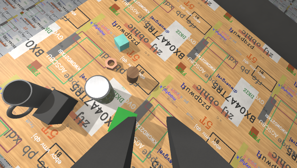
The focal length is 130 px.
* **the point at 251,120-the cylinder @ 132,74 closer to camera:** The cylinder @ 132,74
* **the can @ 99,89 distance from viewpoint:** 34.5 centimeters
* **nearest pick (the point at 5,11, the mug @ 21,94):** The mug @ 21,94
